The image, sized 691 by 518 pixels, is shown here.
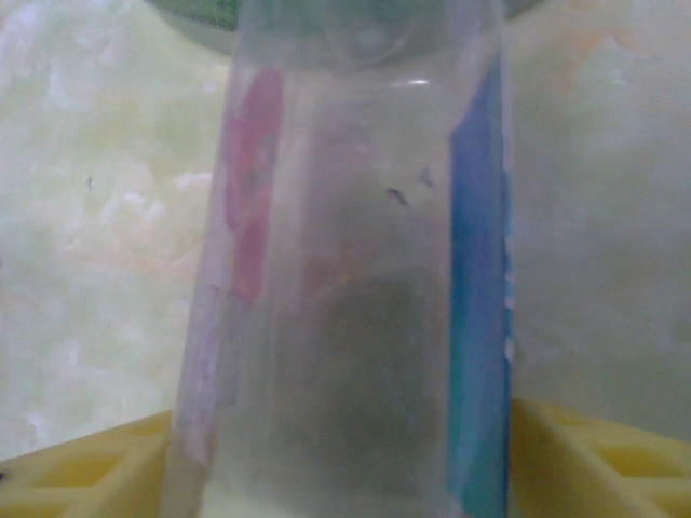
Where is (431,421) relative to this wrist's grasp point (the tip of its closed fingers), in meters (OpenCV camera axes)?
(0.019, 0.003, 0.010)

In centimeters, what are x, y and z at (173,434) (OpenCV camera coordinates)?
(-3.3, 3.3, 7.9)

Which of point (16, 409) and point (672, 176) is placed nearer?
point (672, 176)

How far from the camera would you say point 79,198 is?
0.489 ft

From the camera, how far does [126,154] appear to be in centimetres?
14.8

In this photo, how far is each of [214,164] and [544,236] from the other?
10.2 cm

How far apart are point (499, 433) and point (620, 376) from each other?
0.03 m

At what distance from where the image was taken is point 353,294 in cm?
11.4

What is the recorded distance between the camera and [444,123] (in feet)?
0.39

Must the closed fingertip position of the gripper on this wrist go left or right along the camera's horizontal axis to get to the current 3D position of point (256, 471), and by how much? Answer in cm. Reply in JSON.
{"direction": "left", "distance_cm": 2.6}

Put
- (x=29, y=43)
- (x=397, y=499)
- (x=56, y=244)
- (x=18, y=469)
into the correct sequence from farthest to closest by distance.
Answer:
1. (x=29, y=43)
2. (x=56, y=244)
3. (x=397, y=499)
4. (x=18, y=469)

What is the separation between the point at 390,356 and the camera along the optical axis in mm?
109

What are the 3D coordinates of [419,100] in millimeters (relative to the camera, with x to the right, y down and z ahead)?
(21, -46, 121)

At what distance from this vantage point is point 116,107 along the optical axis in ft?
0.51

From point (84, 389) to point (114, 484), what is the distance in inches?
3.35

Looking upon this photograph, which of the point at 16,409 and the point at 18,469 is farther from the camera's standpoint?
the point at 16,409

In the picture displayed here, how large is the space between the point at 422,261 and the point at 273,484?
0.230 ft

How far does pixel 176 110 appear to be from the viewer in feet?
0.48

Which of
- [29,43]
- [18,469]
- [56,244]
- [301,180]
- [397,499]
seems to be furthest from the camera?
[29,43]

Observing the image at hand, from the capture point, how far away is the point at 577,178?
0.11m

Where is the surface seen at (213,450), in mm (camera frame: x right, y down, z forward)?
(-38, 53, 116)

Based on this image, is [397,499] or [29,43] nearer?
[397,499]

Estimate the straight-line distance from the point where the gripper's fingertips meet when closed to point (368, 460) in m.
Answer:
0.02

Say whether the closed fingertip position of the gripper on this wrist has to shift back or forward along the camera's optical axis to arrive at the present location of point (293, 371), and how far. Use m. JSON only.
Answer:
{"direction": "forward", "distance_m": 0.021}

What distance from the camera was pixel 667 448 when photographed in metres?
0.07

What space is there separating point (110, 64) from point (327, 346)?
0.455 feet
